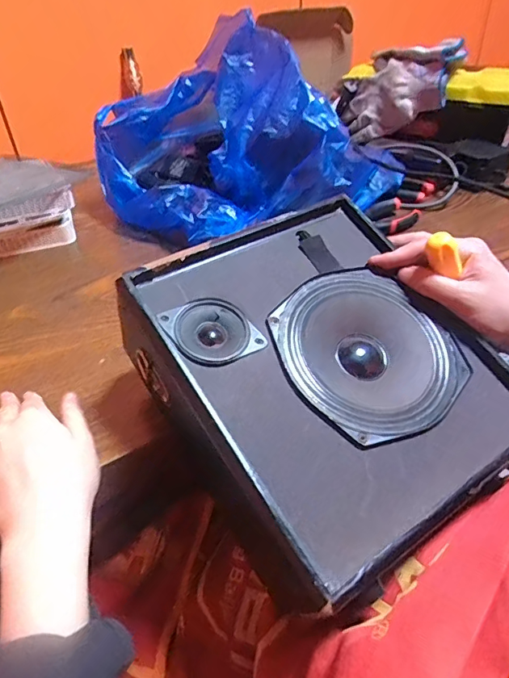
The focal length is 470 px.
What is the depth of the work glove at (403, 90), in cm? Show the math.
Edges: (340, 118), (466, 49)
Physical size ≈ 22.4 cm
Size in pixels = √((466 − 340)² + (118 − 49)²) = 144 px
Distance from the camera = focal length × physical size / size in pixels = 470 × 22.4 / 144 = 73.1 cm
